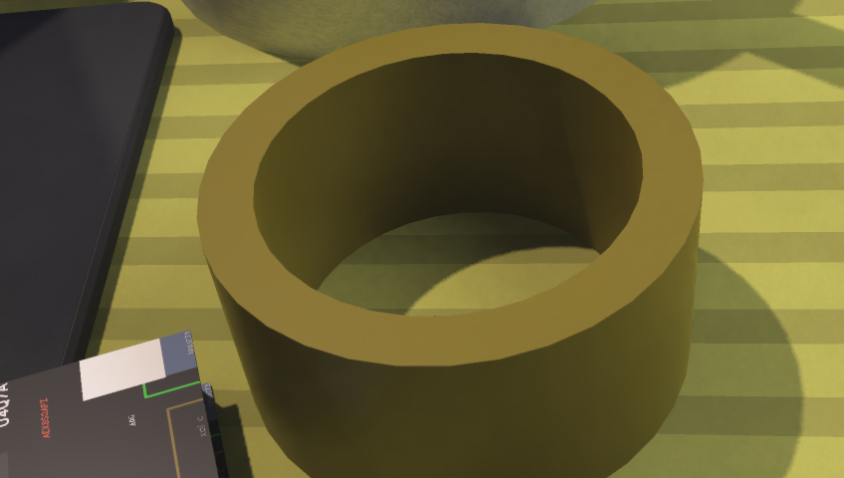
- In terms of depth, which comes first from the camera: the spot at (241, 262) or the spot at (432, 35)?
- the spot at (241, 262)
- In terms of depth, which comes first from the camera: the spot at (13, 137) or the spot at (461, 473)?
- the spot at (461, 473)
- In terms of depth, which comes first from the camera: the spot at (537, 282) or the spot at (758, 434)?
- the spot at (758, 434)
